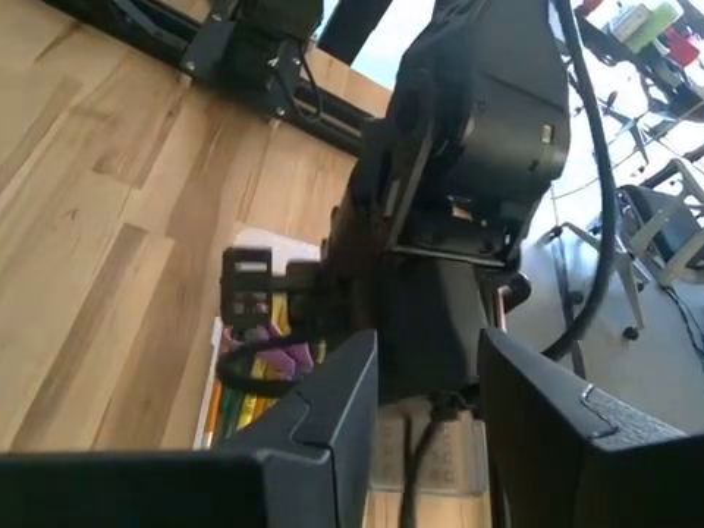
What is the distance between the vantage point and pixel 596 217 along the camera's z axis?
276.3cm

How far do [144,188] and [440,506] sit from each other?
0.406 m

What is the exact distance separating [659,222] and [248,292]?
213.7 cm

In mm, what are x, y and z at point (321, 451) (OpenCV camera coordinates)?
(-4, 23, 57)

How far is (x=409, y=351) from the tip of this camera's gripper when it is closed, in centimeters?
9.3

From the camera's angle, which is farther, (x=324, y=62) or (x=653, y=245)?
(x=653, y=245)

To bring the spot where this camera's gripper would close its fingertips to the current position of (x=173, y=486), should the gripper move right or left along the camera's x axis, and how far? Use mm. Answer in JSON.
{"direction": "left", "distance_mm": 31}

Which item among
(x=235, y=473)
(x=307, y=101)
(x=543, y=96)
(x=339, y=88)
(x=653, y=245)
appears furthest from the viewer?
(x=653, y=245)

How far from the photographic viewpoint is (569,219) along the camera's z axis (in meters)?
2.597

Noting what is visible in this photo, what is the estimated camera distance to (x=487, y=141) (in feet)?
0.609

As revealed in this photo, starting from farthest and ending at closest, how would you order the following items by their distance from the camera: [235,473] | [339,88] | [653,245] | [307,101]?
1. [653,245]
2. [339,88]
3. [307,101]
4. [235,473]

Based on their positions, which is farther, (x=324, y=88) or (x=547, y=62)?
(x=324, y=88)

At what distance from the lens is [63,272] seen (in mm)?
384

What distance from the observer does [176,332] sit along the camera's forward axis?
15.87 inches

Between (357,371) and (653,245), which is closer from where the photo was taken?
(357,371)

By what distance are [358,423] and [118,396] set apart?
0.341m

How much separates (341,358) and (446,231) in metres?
0.136

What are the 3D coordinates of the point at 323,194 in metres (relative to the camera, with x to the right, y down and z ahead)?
(-0.033, -0.083, 0.568)

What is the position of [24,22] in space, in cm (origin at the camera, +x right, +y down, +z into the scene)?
(-32.1, -23.7, 48.3)

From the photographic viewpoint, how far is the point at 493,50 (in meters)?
0.187

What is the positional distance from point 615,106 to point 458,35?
3.577 meters

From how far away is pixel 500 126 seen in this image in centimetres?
18.6

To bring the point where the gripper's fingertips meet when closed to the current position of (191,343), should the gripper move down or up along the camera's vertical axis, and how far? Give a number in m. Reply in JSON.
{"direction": "down", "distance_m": 0.048}

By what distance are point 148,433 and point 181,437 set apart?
2.3 cm

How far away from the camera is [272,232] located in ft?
1.648

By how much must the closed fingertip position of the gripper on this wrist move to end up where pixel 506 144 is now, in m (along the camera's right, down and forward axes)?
(0.046, -0.068, 0.081)

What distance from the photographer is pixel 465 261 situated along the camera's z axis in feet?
0.715
